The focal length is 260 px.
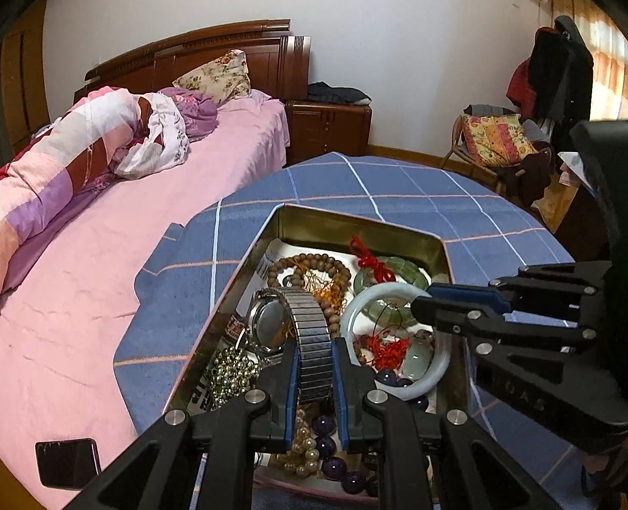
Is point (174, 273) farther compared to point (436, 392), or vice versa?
point (174, 273)

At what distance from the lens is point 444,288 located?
149 mm

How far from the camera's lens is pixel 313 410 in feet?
0.42

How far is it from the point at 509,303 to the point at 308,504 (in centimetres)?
15.6

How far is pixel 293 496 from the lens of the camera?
0.10 meters

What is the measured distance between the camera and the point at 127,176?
26.33 inches

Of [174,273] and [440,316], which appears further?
[174,273]

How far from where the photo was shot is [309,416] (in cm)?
12.7

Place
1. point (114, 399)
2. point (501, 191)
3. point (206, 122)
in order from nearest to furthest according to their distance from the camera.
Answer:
point (114, 399)
point (206, 122)
point (501, 191)

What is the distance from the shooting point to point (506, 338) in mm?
87

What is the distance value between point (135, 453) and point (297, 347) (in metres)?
0.08

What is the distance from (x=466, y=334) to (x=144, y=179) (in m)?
0.87

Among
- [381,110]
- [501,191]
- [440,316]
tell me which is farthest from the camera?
[381,110]

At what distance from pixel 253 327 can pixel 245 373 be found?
27mm

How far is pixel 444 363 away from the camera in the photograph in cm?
13.2

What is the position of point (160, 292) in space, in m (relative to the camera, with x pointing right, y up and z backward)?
(-0.129, -0.029, -0.193)

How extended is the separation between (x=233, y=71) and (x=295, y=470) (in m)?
1.77

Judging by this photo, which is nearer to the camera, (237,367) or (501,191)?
(237,367)

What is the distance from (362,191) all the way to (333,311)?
0.663 feet

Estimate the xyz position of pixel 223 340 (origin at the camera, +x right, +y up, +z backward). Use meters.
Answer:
(-0.059, -0.055, -0.158)

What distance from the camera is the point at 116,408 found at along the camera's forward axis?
0.23m

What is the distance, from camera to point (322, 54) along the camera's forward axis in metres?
1.50

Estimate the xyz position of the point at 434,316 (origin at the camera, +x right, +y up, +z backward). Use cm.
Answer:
(7.0, -3.4, -13.7)
